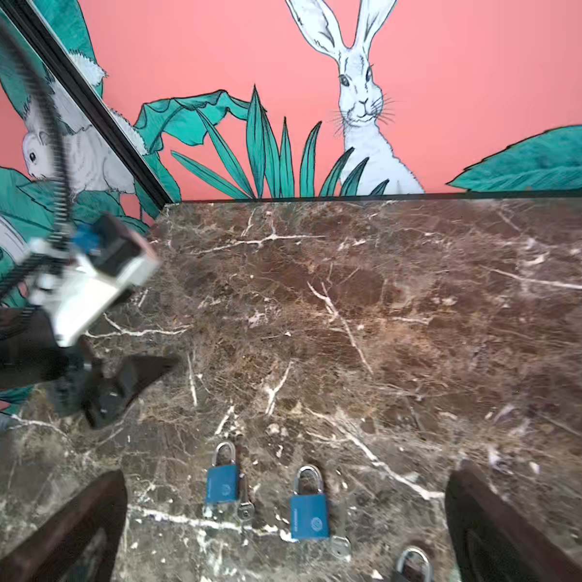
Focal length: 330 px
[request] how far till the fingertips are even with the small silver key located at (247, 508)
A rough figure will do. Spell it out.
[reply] sixteen centimetres
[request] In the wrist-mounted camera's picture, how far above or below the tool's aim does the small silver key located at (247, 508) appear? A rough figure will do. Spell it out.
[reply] down twenty-six centimetres
